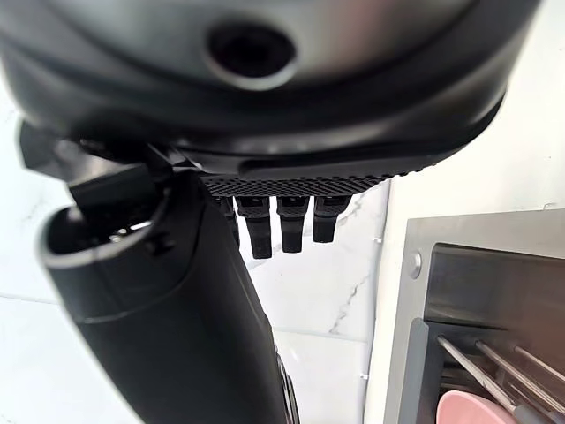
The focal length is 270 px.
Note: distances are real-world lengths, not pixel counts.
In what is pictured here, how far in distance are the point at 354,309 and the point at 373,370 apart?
0.118m

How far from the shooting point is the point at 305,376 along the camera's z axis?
530 millimetres

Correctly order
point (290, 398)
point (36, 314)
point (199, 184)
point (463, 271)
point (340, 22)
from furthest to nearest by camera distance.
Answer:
point (36, 314)
point (463, 271)
point (290, 398)
point (199, 184)
point (340, 22)

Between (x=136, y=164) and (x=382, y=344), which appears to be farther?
(x=382, y=344)

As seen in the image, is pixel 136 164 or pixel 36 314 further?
pixel 36 314

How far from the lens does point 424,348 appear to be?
0.721 ft

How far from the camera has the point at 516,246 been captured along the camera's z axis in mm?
156

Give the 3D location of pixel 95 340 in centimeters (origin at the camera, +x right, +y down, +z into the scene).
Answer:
(-3.6, 2.3, 5.1)

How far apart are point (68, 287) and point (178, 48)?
0.046 metres

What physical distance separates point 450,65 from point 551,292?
19.9 cm

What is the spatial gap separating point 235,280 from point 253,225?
110mm

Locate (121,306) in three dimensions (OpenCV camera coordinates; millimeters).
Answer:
(-30, 16, 49)

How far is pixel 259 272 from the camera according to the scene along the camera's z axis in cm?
52.0

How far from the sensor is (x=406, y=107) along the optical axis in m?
0.053

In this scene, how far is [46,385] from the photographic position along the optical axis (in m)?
0.477

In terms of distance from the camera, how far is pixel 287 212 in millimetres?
156

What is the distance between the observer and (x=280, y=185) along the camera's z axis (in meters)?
0.087

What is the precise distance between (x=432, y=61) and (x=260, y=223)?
5.42 inches

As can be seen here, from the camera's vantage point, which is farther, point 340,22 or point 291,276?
point 291,276

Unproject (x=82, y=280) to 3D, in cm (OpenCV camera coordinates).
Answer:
(-3.6, 1.0, 4.7)

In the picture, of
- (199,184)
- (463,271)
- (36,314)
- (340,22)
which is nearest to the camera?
(340,22)

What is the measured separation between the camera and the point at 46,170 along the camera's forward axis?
0.054 meters

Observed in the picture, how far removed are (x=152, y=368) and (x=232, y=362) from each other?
0.018 m
